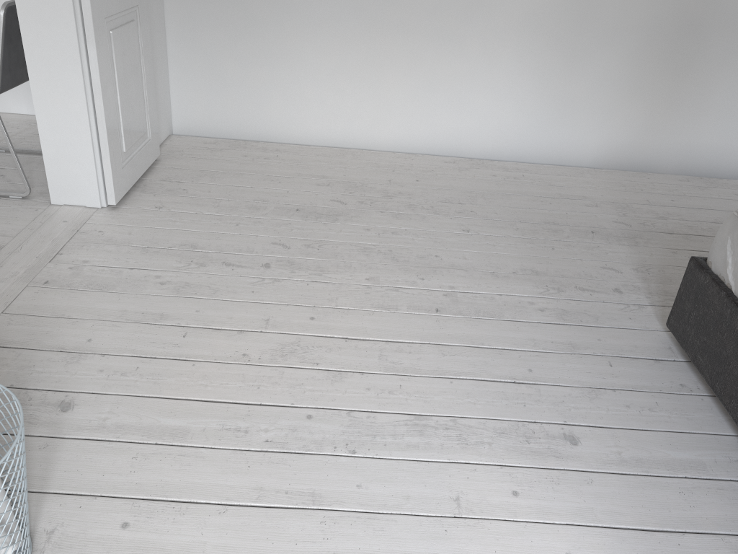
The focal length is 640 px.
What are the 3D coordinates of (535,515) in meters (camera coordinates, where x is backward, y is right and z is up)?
(-1.53, 0.40, -0.58)

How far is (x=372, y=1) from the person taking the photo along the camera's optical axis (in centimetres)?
343

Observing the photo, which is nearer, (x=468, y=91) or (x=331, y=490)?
(x=331, y=490)

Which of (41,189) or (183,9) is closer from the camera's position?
(41,189)

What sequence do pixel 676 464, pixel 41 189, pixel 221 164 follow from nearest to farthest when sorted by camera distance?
1. pixel 676 464
2. pixel 41 189
3. pixel 221 164

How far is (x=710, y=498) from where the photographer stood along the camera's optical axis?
1.62m

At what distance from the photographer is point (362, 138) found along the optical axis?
380 centimetres

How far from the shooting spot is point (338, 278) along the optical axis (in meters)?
2.44

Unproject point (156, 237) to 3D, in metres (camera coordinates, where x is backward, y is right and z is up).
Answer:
(-2.61, -0.87, 0.15)

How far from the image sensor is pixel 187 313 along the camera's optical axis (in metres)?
2.15

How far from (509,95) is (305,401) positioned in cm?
252

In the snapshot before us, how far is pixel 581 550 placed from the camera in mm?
1457

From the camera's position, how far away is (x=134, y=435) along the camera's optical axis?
1651 millimetres

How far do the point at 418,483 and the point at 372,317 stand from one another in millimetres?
742

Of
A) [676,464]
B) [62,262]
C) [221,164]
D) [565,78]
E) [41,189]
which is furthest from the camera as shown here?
[565,78]

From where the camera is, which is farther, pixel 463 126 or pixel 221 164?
pixel 463 126

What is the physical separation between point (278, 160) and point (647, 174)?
217 centimetres

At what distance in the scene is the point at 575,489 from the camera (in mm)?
1613

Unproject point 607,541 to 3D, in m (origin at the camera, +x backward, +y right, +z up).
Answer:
(-1.49, 0.56, -0.62)

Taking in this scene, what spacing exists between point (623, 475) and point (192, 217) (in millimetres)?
1983

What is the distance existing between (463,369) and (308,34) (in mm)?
2299

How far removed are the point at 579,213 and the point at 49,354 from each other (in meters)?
2.44

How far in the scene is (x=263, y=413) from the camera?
1761 millimetres
